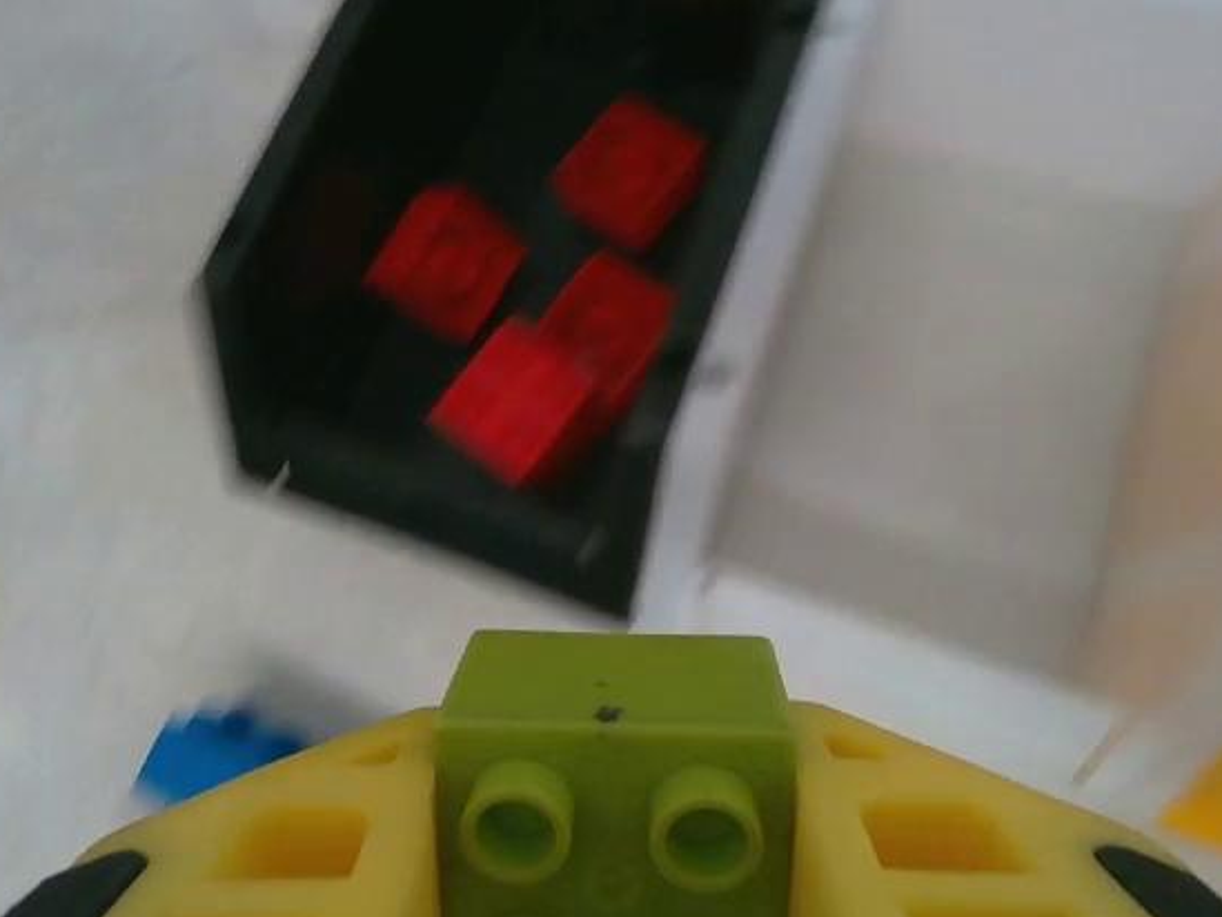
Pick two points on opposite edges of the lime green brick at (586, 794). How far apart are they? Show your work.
Real span ≈ 2.9 cm
Endpoints: (437, 794), (795, 794)
Span in the image = 795 - 437 = 358 px
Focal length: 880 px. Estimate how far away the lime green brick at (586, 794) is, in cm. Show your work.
Distance = focal length * real span / span in the image = 880 * 2.9 / 358 = 7.1 cm
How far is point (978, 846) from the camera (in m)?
0.064
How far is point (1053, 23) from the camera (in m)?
0.209
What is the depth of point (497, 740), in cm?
7.1
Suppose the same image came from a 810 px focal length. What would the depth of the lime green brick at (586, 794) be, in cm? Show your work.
Distance = focal length * real span / span in the image = 810 * 2.9 / 358 = 6.6 cm
